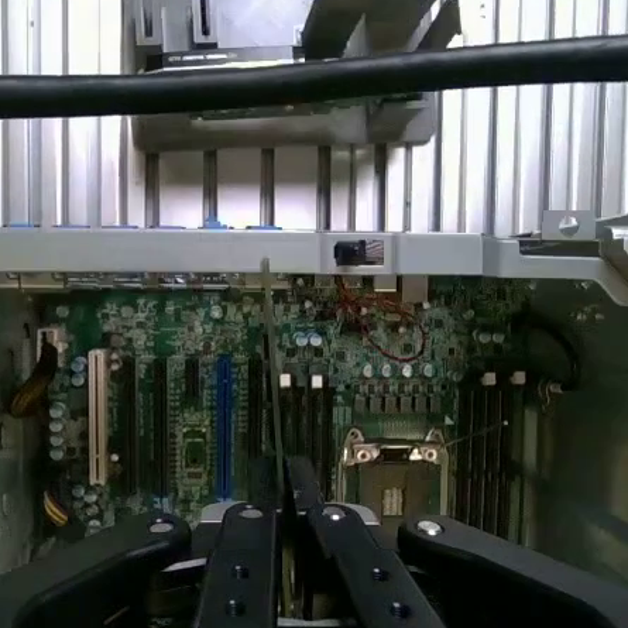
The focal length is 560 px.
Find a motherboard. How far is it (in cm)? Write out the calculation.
Position in the image: (160, 415)
Edge pixels: (49, 408), (459, 396)
Size in the image = sqrt((459 - 49)^2 + (408 - 396)^2) = 410 px
Real size: about 27.5 cm
Distance from the camera = focal length * real size / size in the image = 560 * 27.5 / 410 = 37.6 cm
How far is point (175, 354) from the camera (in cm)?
37.0
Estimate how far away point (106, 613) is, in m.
0.095
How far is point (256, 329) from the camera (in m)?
0.372
